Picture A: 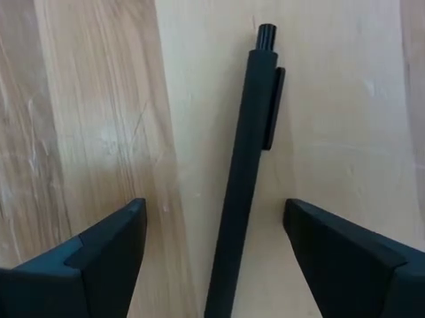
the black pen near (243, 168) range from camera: 99 mm
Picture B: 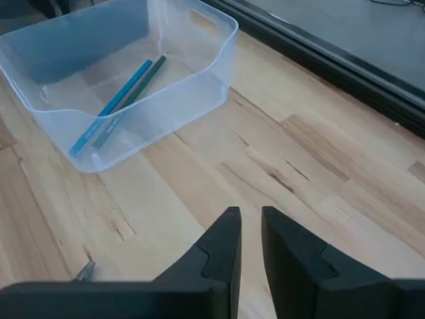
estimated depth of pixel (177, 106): 290 mm
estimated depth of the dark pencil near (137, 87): 346 mm
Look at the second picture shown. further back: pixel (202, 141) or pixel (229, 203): Pixel (202, 141)
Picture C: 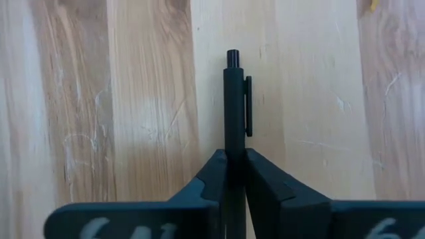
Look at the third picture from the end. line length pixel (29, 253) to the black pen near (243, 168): 87 mm
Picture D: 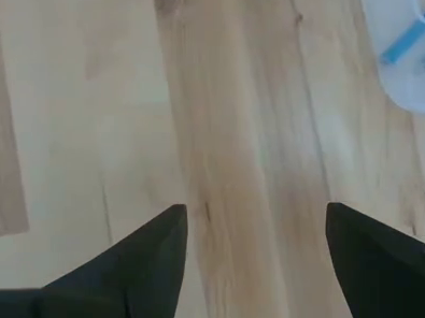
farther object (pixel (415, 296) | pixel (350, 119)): Pixel (350, 119)
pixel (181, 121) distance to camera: 193 mm
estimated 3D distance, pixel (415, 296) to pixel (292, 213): 127 mm
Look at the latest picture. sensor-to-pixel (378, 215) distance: 189 mm
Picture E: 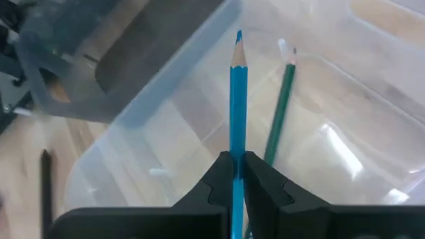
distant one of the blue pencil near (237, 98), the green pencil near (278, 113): The green pencil
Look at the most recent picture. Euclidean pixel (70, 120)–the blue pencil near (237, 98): 272 mm
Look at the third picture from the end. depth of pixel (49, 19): 107 mm
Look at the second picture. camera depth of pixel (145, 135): 289 mm
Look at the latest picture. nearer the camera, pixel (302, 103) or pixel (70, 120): Pixel (302, 103)
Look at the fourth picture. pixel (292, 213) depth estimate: 190 mm
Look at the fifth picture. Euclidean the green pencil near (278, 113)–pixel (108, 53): 235 mm
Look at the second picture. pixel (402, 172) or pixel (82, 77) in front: Pixel (402, 172)
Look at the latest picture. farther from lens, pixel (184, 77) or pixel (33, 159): Pixel (33, 159)
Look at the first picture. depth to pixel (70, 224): 103 mm
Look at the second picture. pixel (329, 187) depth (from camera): 262 mm
